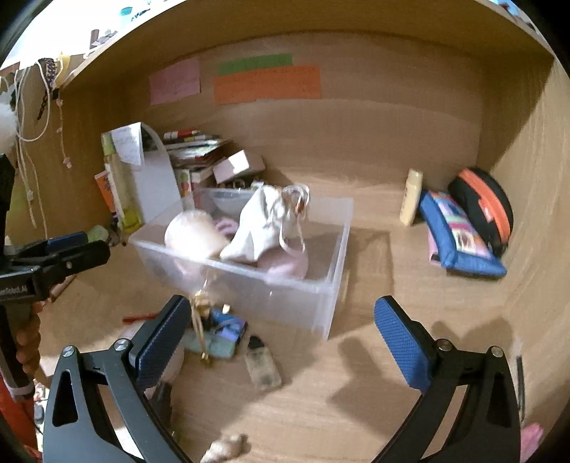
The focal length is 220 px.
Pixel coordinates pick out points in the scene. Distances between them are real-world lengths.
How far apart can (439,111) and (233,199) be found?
1.316 feet

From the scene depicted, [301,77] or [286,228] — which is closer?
[286,228]

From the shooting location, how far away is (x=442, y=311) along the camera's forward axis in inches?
8.00

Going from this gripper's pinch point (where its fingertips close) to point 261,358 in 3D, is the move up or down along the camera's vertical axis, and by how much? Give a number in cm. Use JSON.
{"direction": "down", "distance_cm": 7.3}

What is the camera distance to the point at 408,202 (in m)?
0.335

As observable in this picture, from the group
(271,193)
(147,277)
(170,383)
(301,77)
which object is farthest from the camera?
(301,77)

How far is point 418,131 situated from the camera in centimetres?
30.2

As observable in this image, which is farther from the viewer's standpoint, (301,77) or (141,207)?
(141,207)

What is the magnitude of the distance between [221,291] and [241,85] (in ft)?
1.190

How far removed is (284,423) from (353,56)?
489 millimetres

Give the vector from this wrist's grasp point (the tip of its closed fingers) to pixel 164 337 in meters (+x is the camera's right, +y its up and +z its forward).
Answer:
(-0.048, -0.004, -0.057)

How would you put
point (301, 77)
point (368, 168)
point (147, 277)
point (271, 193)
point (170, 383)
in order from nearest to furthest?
point (170, 383), point (271, 193), point (147, 277), point (301, 77), point (368, 168)

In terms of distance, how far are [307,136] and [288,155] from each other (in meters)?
0.054

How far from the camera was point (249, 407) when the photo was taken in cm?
14.3

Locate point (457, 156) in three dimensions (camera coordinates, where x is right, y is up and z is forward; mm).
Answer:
(332, 150, 295)

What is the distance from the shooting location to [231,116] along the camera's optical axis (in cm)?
38.0

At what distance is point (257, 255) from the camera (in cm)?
21.8

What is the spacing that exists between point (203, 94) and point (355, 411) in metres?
0.541

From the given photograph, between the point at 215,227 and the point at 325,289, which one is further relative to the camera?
the point at 215,227

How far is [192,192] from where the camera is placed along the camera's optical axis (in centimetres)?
34.6

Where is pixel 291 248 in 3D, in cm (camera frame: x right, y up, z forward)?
(1.0, -1.1, 21.5)

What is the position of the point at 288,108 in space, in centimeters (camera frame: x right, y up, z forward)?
(1.3, 23.1, 34.9)

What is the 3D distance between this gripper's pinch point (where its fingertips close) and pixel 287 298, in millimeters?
56

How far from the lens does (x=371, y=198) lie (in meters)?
0.401

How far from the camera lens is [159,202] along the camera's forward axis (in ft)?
1.250

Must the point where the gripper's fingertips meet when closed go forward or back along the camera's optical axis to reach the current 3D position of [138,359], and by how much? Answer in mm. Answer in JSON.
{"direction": "back", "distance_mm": 75}

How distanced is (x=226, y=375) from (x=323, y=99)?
16.40 inches
